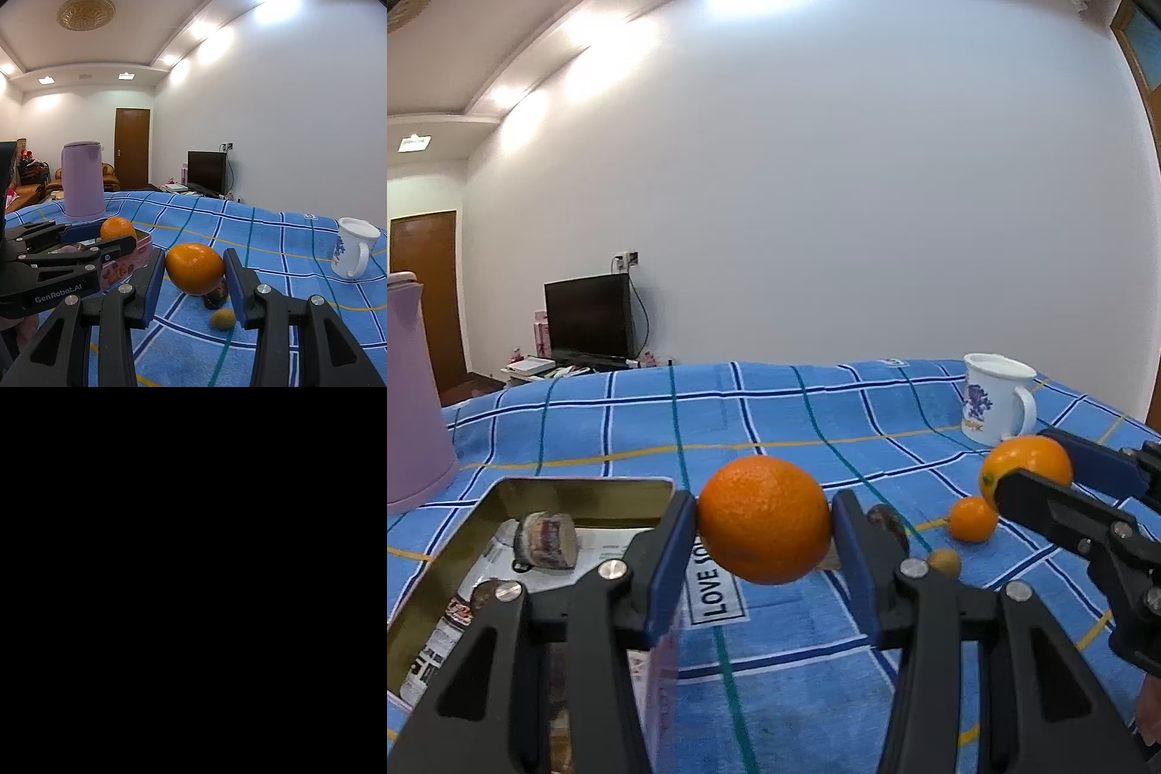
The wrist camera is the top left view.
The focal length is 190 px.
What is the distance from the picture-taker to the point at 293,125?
122.2 centimetres

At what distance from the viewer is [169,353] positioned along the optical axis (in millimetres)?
131

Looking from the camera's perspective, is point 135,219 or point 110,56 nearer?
point 135,219

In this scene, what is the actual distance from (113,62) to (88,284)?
13.595 feet

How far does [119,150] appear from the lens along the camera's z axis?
4117 mm

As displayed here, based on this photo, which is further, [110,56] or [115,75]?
[115,75]

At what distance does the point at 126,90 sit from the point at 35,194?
3205 millimetres

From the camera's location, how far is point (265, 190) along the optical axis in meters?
1.550

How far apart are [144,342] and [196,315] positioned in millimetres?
74

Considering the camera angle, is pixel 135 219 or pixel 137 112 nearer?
pixel 135 219

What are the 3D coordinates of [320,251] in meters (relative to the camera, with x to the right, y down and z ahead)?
(0.280, 0.122, 0.323)

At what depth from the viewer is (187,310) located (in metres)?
0.197

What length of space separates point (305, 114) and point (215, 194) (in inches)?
48.23

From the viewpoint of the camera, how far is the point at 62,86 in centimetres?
308.4

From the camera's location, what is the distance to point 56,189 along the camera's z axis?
2.701 metres

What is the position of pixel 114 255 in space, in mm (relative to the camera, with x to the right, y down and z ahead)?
(-66, 51, 138)

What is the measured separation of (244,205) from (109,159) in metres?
4.245

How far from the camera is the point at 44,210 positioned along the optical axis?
448 millimetres

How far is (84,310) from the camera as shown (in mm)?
57

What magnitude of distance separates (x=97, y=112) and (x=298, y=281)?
15.472 feet

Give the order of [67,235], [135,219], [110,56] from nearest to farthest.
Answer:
1. [67,235]
2. [135,219]
3. [110,56]

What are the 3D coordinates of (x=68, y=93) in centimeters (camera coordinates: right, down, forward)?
(-299.0, -245.9, 320.2)

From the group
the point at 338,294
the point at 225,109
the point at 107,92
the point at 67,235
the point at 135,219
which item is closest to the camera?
the point at 67,235
